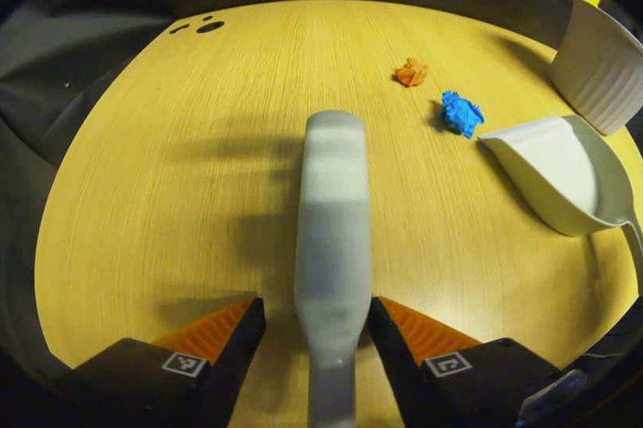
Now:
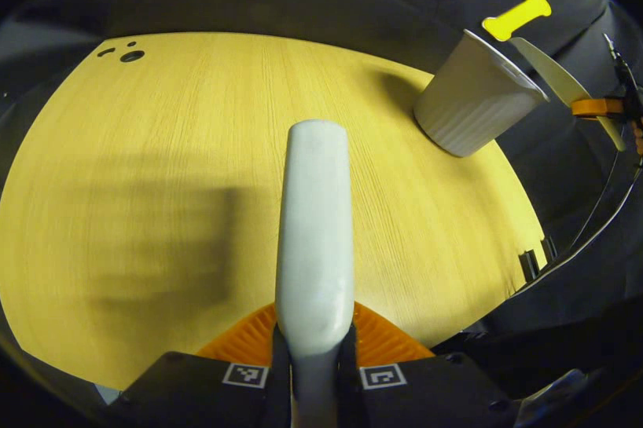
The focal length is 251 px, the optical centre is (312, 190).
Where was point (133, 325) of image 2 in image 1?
hidden
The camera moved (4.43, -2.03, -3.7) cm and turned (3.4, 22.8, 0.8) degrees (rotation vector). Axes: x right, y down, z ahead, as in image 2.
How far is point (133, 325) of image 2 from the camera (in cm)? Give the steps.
Same point in image 1: hidden, so can't triangulate
Estimated depth ≈ 15.7 cm
